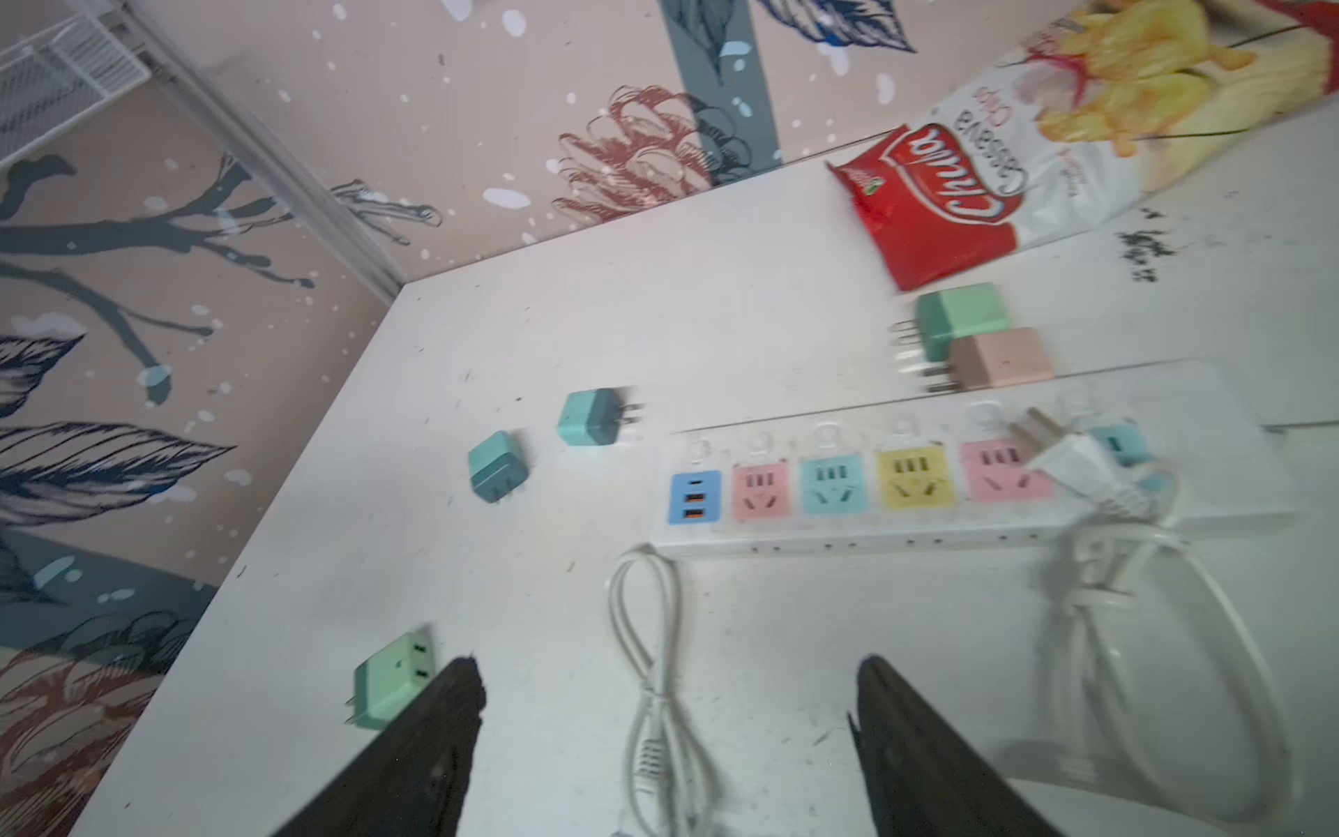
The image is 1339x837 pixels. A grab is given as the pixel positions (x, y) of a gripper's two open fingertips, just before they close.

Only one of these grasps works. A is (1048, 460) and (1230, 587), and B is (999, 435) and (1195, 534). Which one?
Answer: B

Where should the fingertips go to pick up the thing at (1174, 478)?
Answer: [[997, 451], [1218, 550]]

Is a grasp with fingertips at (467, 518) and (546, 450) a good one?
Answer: Yes

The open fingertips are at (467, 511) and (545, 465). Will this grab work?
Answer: Yes

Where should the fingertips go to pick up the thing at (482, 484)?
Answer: [[469, 488], [535, 438]]

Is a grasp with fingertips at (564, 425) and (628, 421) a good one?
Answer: Yes

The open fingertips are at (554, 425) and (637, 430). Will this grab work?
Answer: Yes

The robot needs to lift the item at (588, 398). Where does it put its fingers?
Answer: [[564, 456], [623, 389]]

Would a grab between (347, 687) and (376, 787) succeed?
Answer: No

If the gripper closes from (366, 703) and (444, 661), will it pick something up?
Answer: Yes

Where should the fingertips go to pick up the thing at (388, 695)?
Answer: [[406, 751], [409, 620]]

